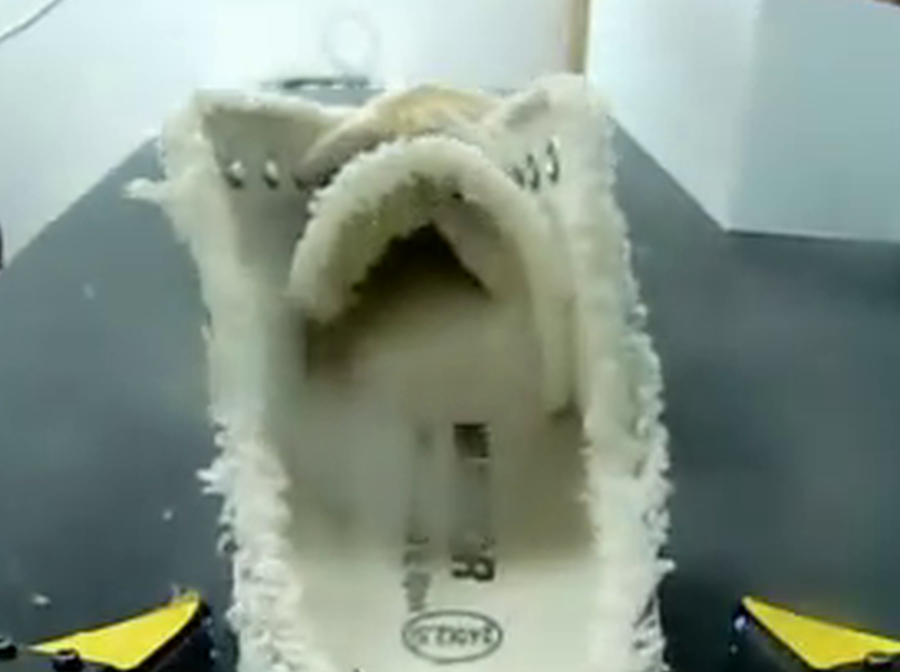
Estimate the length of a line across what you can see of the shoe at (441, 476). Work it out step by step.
Physical span ≈ 7.2 cm
Edge pixels: (226, 517), (663, 434)
Apparent span = √((663 - 226)² + (517 - 434)²) = 445 px
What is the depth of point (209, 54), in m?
1.351
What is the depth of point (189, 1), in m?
1.285
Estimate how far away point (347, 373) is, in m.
0.155
